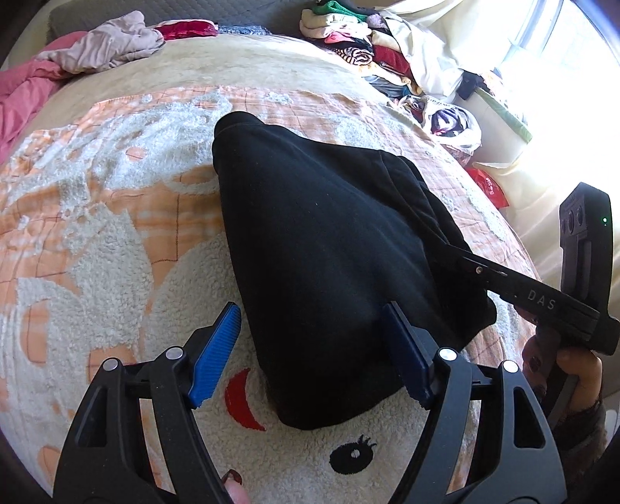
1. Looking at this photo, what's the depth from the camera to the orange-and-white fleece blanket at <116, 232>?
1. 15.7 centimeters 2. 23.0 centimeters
1
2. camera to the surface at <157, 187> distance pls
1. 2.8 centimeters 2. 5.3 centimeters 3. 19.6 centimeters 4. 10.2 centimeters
3
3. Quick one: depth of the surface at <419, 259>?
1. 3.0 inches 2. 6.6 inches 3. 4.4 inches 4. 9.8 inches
2
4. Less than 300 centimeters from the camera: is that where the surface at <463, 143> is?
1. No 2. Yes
2
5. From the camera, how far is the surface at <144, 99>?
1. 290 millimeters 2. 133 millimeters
1
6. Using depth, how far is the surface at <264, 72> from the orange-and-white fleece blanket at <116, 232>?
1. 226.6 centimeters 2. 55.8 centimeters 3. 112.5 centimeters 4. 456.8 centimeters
2
